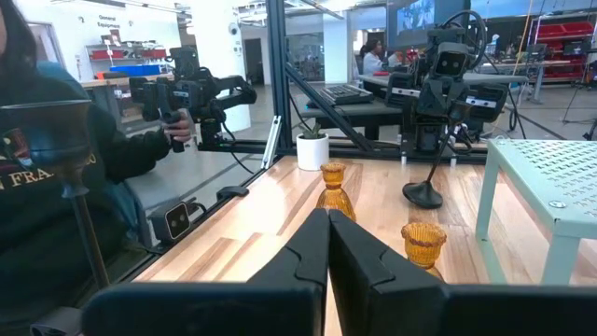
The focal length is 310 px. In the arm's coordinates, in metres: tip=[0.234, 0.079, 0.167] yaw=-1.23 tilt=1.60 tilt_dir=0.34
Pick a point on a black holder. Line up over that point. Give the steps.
Black holder: at (50, 121)
Where the gripper would land: below the picture
Error right in the picture ≈ -0.122 m
Error up in the picture ≈ 0.039 m
Picture right, in the arm's axes = (cos(yaw), sin(yaw)) = (cos(-1.23), sin(-1.23)) = (0.334, -0.942)
Picture up, in the arm's axes = (-sin(yaw), cos(yaw)) = (0.942, 0.334)
Move = error right × picture right + error up × picture up = -0.122 × (0.334, -0.942) + 0.039 × (0.942, 0.334) = (-0.004, 0.128) m
Target = tip + move = (0.234, 0.079) + (-0.004, 0.128) = (0.230, 0.207) m
Length of the move = √((-0.004)² + 0.128²) = 0.128 m
Already lined up (within 0.02 m)? 0.128 ≥ 0.02, so no
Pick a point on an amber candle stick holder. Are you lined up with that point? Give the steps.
Amber candle stick holder: at (425, 237)
Where the gripper would land: below the picture
Error right in the picture ≈ 0.097 m
Error up in the picture ≈ 0.140 m
Picture right, in the arm's axes = (cos(yaw), sin(yaw)) = (cos(-1.23), sin(-1.23)) = (0.334, -0.942)
Picture up, in the arm's axes = (-sin(yaw), cos(yaw)) = (0.942, 0.334)
Move = error right × picture right + error up × picture up = 0.097 × (0.334, -0.942) + 0.140 × (0.942, 0.334) = (0.164, -0.045) m
Target = tip + move = (0.234, 0.079) + (0.164, -0.045) = (0.398, 0.034) m
Length of the move = √(0.164² + (-0.045)²) = 0.170 m
Lined up (within 0.02 m)? 0.170 ≥ 0.02, so no
